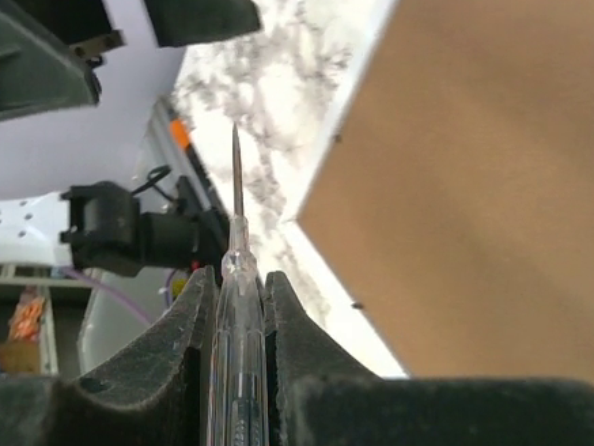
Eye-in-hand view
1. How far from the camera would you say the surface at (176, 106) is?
Roughly 728 millimeters.
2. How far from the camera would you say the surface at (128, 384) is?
Roughly 73 millimeters.
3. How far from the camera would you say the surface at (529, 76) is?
Roughly 259 millimeters.
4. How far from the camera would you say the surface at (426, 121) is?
Roughly 311 millimeters.
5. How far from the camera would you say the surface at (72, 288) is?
Roughly 2798 millimeters.
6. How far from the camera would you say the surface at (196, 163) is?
Roughly 649 millimeters.
